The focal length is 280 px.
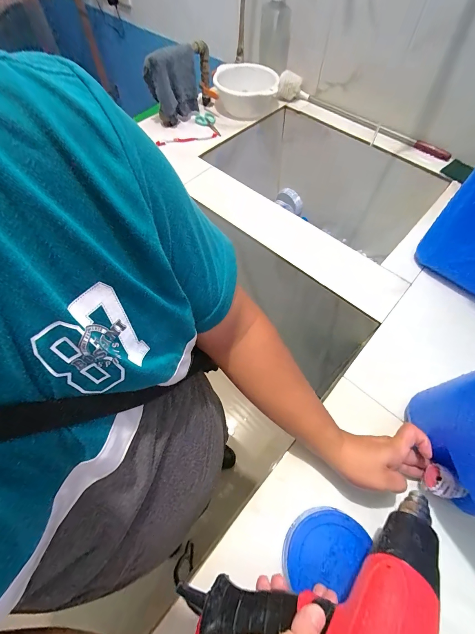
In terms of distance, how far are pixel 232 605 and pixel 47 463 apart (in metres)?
0.248

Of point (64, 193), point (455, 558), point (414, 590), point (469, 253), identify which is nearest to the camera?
point (64, 193)

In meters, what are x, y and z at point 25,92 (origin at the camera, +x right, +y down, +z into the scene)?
(-0.109, -0.115, 0.145)

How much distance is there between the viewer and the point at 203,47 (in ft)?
2.640

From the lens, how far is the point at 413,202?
90.4 centimetres

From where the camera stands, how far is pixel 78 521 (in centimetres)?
24.2

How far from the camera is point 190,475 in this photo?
32.1 cm

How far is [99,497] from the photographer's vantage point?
0.250 metres

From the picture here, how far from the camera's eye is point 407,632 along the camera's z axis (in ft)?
0.732

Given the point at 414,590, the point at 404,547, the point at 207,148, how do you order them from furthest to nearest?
the point at 207,148 > the point at 404,547 > the point at 414,590

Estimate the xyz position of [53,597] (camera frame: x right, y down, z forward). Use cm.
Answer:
(-16.2, 24.7, 24.8)

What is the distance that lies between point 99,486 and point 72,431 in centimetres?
7.7

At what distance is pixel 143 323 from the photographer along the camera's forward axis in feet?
0.703

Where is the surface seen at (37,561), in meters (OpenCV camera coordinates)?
(-0.156, 0.190, 0.220)

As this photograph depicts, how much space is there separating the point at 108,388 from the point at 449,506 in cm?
50.1

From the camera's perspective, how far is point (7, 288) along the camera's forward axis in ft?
0.480

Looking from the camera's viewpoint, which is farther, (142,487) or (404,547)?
(404,547)

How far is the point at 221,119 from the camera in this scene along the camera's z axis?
0.917 m

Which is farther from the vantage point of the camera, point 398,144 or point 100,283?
point 398,144

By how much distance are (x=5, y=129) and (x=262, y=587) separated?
43.2 centimetres

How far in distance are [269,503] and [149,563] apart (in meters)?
0.174

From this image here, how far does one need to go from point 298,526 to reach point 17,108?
50.3 centimetres

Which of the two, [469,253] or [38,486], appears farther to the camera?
[469,253]
